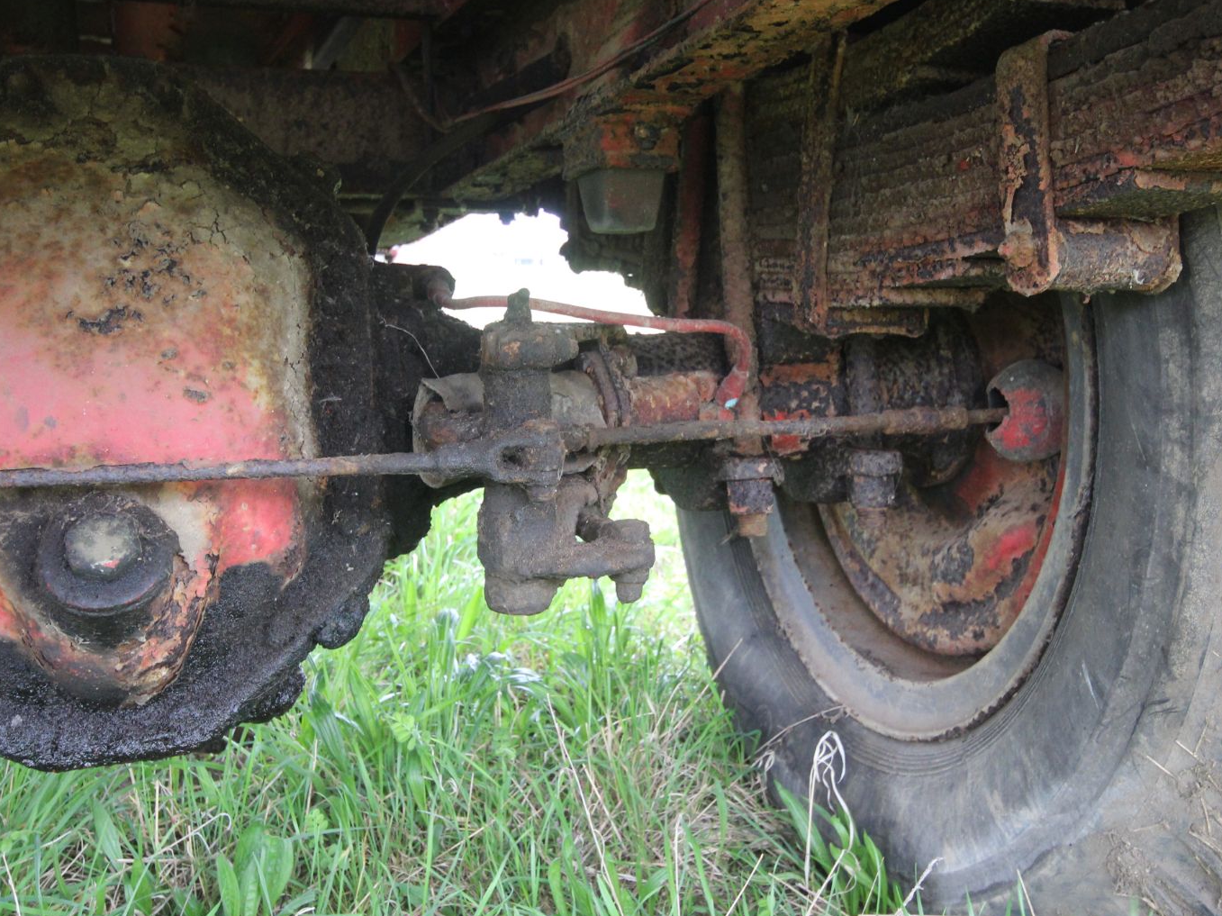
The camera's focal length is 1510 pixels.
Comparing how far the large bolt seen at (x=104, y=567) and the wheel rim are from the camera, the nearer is the large bolt.
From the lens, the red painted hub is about one hundred forty-six centimetres away.
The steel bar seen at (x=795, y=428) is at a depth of one hundred thirty-one centimetres.
